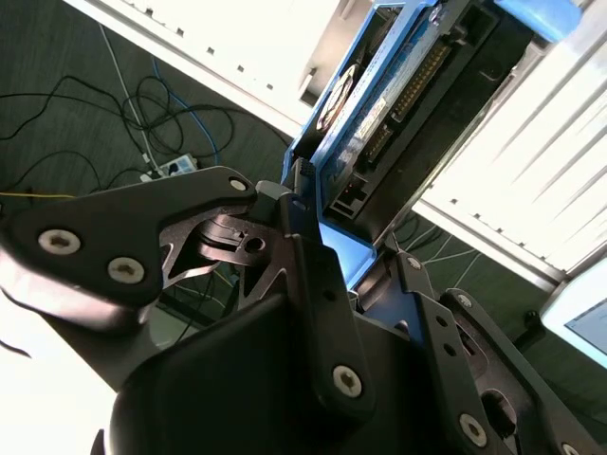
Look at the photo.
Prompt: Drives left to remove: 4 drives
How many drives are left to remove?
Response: There are 4 drives left to remove.

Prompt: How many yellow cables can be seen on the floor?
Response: One yellow cable

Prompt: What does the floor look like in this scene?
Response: The floor is dark, with loose cables lying across it.

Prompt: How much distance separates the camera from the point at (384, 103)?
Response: The distance between the camera and the point at (384, 103) comes out to 13.4cm.

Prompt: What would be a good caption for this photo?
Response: A black robotic gripper reaches toward a blue-framed device with a long connector slot.

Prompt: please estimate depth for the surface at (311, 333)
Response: The surface at (311, 333) sits 7.3cm from the camera.

